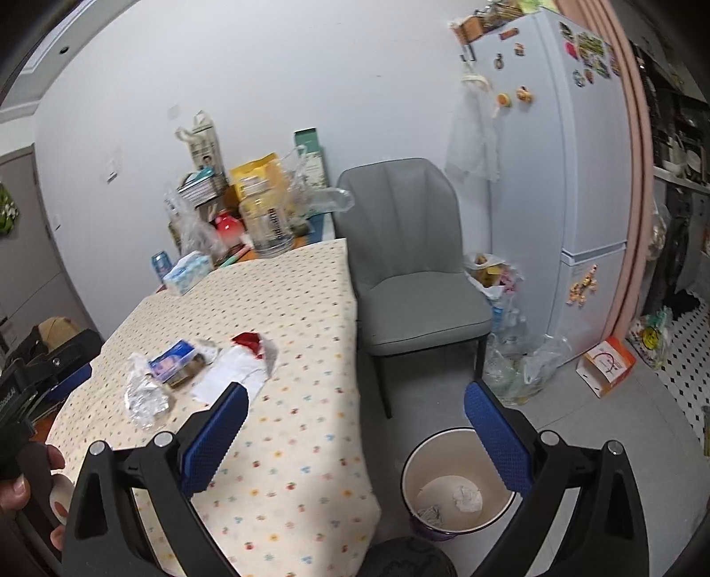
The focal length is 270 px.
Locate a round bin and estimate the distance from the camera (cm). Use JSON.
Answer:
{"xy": [457, 480], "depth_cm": 58.9}

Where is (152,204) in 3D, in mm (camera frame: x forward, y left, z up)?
(992, 985, 485)

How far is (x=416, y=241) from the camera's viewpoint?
1047 millimetres

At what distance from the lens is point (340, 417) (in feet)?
0.872

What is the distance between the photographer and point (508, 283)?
1.061 meters

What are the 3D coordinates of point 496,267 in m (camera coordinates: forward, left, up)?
(1.119, -0.646, 0.167)

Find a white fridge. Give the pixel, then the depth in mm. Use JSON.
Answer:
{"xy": [559, 178], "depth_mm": 620}

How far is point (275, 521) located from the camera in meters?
0.169

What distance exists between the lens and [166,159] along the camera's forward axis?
895 millimetres

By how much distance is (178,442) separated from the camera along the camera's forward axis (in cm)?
6.4

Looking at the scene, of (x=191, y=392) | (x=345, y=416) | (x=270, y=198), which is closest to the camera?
(x=345, y=416)

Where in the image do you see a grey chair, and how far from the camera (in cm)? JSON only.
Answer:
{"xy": [413, 262], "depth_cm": 108.7}

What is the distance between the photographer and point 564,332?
0.851 meters

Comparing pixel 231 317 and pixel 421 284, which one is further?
pixel 421 284

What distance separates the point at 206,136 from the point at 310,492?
46.38 inches

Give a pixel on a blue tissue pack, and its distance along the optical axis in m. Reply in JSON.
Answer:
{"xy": [173, 360], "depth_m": 0.317}

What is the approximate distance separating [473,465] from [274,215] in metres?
0.811

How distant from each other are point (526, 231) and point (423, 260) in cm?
45.4

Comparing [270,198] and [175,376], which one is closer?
[175,376]

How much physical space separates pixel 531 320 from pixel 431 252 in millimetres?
545

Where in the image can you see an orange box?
(606, 366)

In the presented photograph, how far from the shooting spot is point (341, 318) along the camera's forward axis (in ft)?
1.352
